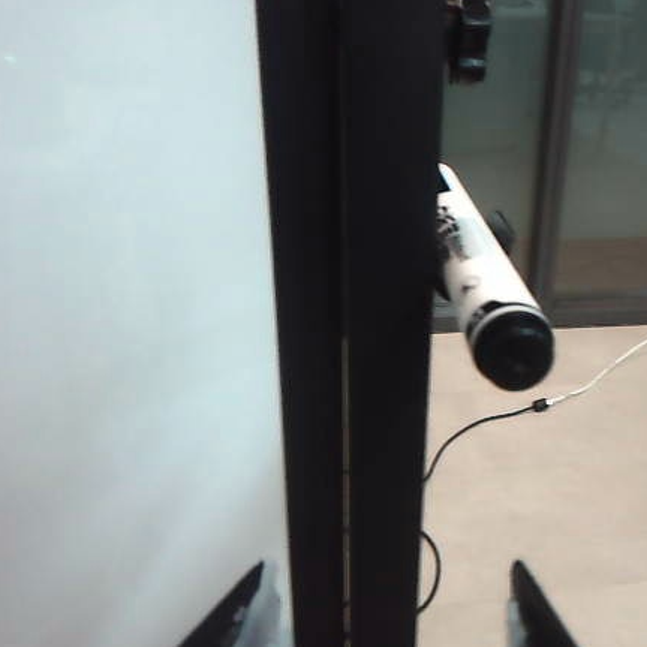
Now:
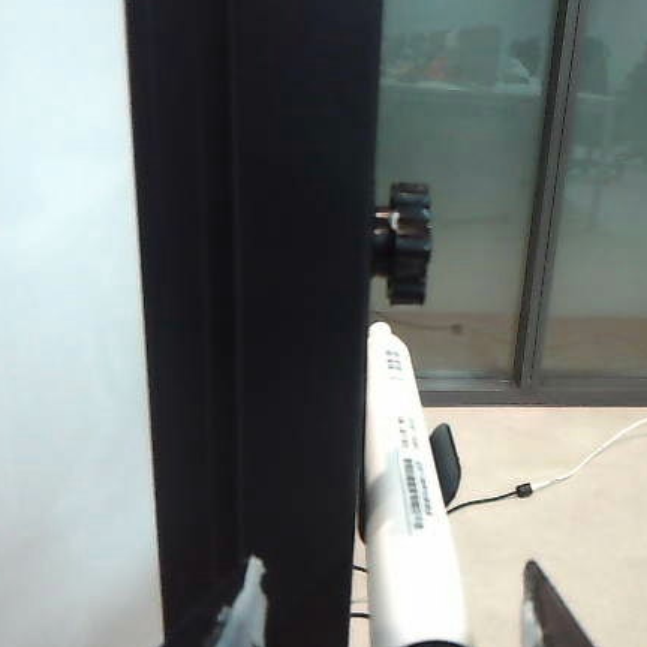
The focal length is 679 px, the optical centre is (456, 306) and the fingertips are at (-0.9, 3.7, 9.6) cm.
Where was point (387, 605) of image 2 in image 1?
[471, 291]
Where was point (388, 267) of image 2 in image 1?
[454, 45]
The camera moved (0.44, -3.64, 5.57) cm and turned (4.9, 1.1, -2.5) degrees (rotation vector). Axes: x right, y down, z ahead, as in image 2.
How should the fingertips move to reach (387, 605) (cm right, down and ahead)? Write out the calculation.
Same point in image 1: (471, 291)
Lens distortion: small
With the camera's turn undone = (471, 291) rotated by (-4.9, -1.1, 2.5) degrees = (457, 349)
Disparity in y = 349 - 605 = -256 px
Pixels from centre = 349 - 306 = 43 px
Depth = (focal length * move down - pixels from centre * move ahead) / disparity = (679 * (-3.64) - 43 * 5.57) / (-256) = (-2471.56 - 239.51) / (-256) = -2711.07 / (-256) = 10.6 cm
Right of the camera = (x - centre x) * depth / focal length = (387 - 456) * 10.6 / 679 = -1.1 cm
Down from the camera = (y - centre y) * depth / focal length = (605 - 306) * 10.6 / 679 = 4.7 cm
From the fingertips = (right, down, depth) - fingertips = (-1.1, 4.7, 10.6) - (-0.9, 3.7, 9.6) = (-0.2, 1.0, 1.0) cm
Would the fingertips close on that exact spot? maybe
